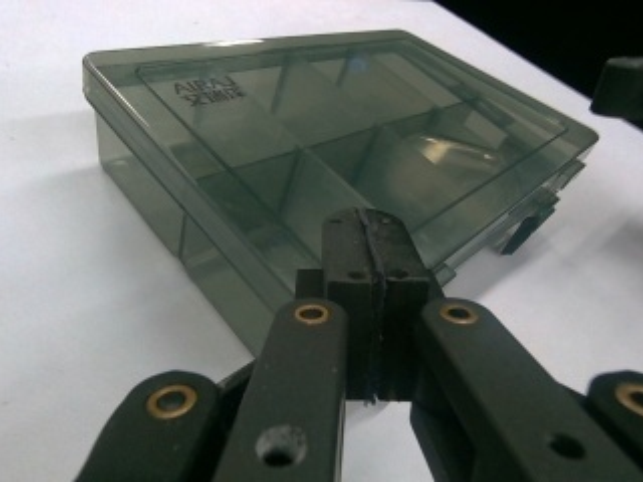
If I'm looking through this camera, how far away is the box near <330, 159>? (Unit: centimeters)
17.2 cm
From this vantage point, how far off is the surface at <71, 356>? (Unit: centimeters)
12.5 cm
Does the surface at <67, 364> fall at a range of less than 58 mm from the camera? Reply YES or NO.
NO
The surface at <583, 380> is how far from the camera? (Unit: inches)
7.3 in
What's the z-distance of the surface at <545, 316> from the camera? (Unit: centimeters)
20.4 cm
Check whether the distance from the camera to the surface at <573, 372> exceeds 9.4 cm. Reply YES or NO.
YES
